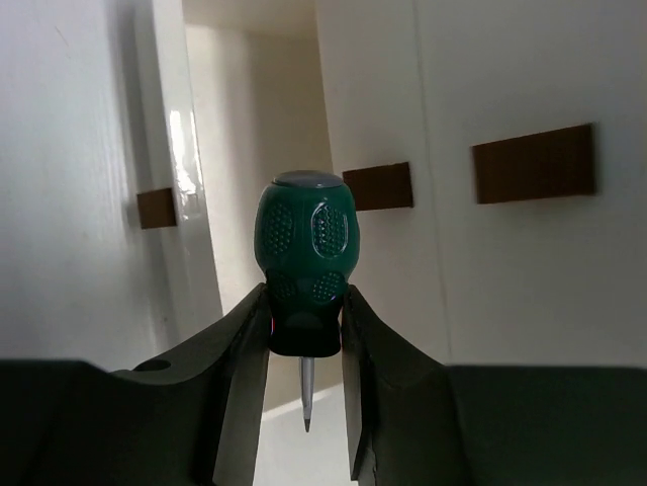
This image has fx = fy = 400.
(1) What's the depth to point (379,381)? Measure in inches. Answer in a sentence.
Solution: Seen from the camera, point (379,381) lies at a depth of 2.5 inches.
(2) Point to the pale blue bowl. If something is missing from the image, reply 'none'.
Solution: none
(3) i need the depth for the stubby green-handled screwdriver
Measure in inches. Answer in a sentence. If something is missing from the image, reply 'none'.
Solution: The stubby green-handled screwdriver has a depth from the camera of 4.7 inches.
